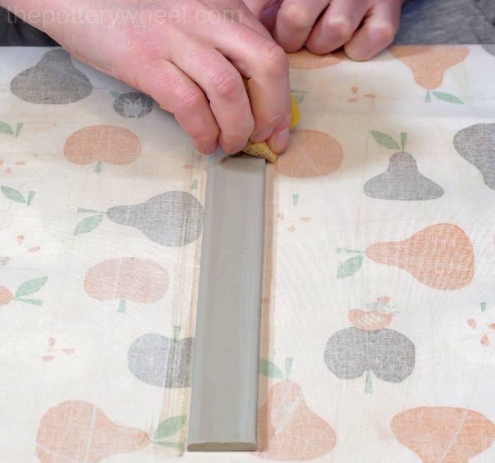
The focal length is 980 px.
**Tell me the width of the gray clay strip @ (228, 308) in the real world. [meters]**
roughly 0.032m

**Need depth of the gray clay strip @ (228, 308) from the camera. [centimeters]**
roughly 50.3cm

